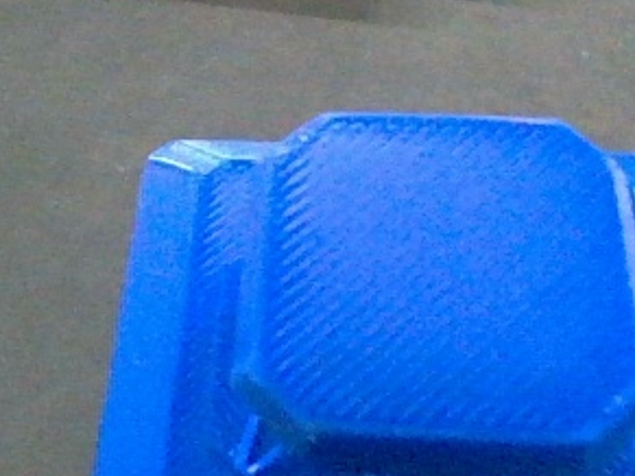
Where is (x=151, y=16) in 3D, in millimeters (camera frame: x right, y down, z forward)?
(-198, -263, 1069)

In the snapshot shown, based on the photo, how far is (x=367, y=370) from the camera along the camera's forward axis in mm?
61

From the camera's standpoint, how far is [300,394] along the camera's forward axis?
0.06m

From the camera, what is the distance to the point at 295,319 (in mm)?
62

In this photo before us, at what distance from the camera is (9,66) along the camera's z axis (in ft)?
3.00

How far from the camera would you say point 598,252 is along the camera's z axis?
67mm

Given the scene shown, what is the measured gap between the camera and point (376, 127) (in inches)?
2.92

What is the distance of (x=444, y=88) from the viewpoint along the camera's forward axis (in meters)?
0.94

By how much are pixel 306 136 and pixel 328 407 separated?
0.080 ft

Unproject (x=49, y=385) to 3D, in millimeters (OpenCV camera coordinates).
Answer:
(-155, 85, 501)

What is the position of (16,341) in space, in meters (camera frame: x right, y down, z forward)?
(-0.184, 0.064, 0.534)

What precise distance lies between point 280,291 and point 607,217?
0.03m

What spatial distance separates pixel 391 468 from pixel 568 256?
0.02 m

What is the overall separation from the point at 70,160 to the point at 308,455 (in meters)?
0.72

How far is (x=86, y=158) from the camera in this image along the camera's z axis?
2.475ft

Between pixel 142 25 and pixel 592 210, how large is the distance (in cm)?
102.9

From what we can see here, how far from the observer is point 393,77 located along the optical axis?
957 mm
